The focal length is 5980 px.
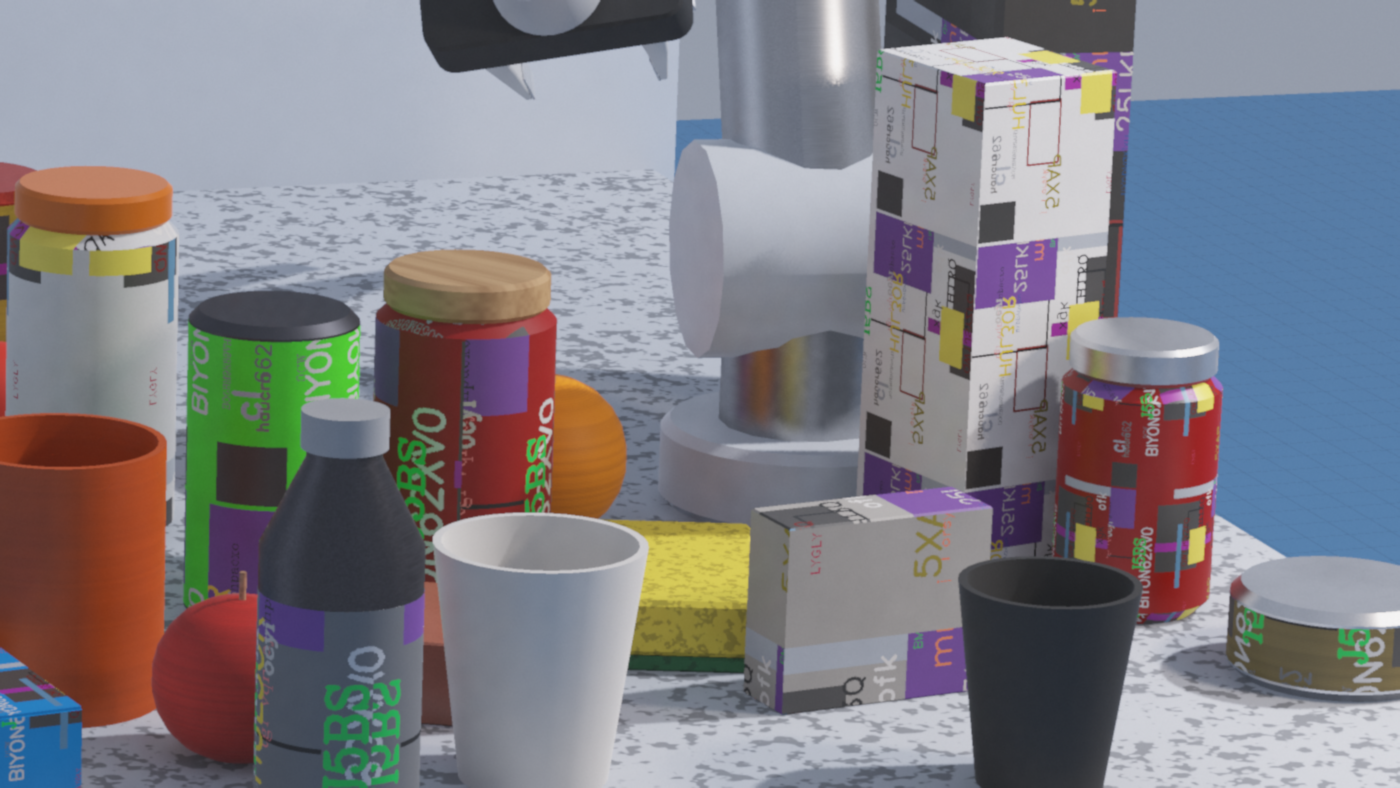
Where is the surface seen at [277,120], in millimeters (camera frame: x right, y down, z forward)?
(-214, -139, 3038)

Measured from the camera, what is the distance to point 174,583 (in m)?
2.360

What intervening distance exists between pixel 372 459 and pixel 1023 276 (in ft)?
1.385

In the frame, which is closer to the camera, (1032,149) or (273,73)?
(1032,149)

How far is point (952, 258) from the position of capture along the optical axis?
2359 mm

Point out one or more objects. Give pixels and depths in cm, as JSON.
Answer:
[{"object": "cup", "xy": [537, 644], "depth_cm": 209.6}, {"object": "box", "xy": [981, 271], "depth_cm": 234.8}]

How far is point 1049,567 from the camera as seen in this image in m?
2.171

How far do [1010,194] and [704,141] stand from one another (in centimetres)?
17.1

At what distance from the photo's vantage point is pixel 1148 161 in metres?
7.127

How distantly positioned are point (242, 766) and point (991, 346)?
38.5 cm

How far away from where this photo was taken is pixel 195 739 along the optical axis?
212.7 cm

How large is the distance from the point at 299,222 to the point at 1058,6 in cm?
59.6

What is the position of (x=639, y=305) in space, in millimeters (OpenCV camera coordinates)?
(-29, -42, 2832)

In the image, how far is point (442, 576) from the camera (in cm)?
211.1

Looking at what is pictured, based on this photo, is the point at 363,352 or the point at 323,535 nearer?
the point at 323,535

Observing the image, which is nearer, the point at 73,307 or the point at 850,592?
the point at 850,592

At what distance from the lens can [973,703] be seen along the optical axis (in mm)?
2143

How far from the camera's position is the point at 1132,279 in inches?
257.42
